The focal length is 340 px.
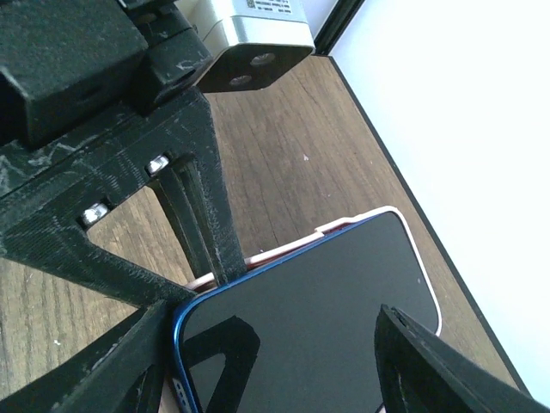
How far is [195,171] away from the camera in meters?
0.10

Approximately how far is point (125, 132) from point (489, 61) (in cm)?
51.5

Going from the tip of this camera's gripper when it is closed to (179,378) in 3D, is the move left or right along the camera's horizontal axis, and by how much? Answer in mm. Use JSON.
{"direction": "left", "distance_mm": 27}

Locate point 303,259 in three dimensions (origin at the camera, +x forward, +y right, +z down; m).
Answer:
(0.129, 0.012, 0.020)

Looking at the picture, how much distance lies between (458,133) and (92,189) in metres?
0.53

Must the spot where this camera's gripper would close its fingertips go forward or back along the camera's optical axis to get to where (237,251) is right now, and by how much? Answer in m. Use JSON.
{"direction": "forward", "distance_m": 0.021}

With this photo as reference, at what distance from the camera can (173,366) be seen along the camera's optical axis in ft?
0.29

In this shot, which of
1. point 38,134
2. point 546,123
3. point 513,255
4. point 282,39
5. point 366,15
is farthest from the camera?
point 366,15

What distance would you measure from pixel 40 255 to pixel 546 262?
54.1 centimetres

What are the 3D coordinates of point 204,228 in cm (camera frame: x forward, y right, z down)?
(11.3, -2.3, 0.7)

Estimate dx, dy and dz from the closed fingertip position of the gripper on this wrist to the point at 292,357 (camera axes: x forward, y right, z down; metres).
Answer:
(0.016, 0.005, 0.016)

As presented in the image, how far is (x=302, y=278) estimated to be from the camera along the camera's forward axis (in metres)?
0.12

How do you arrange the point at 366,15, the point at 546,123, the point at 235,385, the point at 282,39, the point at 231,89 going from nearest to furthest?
the point at 235,385
the point at 282,39
the point at 231,89
the point at 546,123
the point at 366,15

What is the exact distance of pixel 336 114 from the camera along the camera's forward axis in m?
0.56

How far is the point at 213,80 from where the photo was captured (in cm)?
13.2

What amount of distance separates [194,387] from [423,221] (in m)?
0.51

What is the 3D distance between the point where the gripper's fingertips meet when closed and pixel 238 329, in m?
0.01

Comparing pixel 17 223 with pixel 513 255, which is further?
pixel 513 255

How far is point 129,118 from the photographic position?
0.289 ft

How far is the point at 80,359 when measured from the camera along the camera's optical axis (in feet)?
0.21

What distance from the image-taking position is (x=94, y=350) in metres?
0.07

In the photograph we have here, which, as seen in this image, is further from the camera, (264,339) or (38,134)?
(264,339)

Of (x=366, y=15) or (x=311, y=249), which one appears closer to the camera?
(x=311, y=249)

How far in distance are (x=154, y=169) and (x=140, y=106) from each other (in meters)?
0.02

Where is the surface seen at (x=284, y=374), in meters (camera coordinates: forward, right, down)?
(0.108, 0.003, 0.054)

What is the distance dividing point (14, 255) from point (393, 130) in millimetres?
596

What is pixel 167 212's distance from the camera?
0.13m
